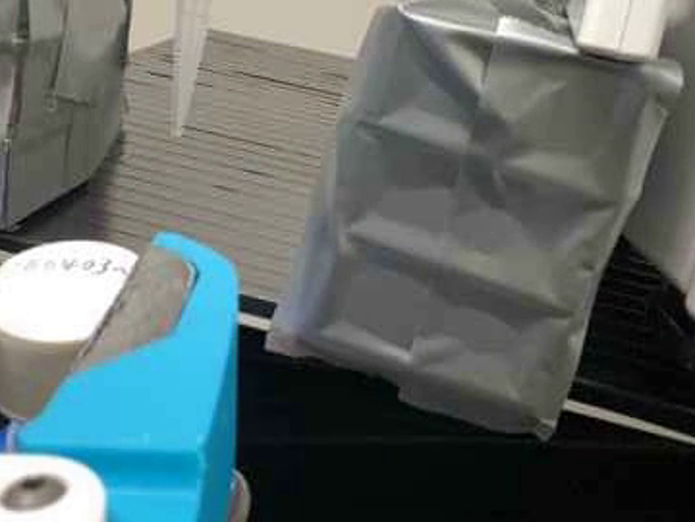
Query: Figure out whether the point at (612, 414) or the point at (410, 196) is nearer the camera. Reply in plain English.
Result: Between the point at (410, 196) and the point at (612, 414), the one more in the foreground is the point at (410, 196).
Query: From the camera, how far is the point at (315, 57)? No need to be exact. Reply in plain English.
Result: From the lens, the point at (315, 57) is about 0.75 meters away.
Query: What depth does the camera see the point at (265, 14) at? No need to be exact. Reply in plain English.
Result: In camera coordinates, the point at (265, 14) has a depth of 0.79 meters.
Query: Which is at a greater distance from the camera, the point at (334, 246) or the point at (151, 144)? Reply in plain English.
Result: Comparing how far the point at (334, 246) and the point at (151, 144) are from the camera, the farther is the point at (151, 144).
